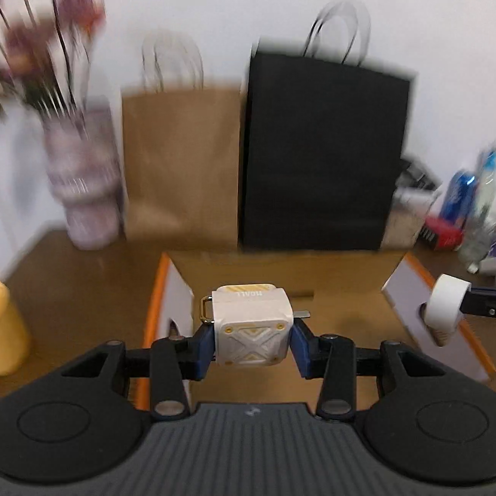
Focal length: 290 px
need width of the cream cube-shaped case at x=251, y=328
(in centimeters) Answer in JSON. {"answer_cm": 3.9}
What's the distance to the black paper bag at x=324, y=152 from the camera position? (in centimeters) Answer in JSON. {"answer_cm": 40.4}
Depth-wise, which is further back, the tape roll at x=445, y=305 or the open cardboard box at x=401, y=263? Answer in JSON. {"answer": "open cardboard box"}
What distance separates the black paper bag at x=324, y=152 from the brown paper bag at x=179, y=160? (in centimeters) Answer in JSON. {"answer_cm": 23.0}
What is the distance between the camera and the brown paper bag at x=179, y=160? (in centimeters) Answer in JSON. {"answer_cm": 43.5}
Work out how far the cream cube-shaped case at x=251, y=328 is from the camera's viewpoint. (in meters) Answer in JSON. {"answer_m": 0.136}
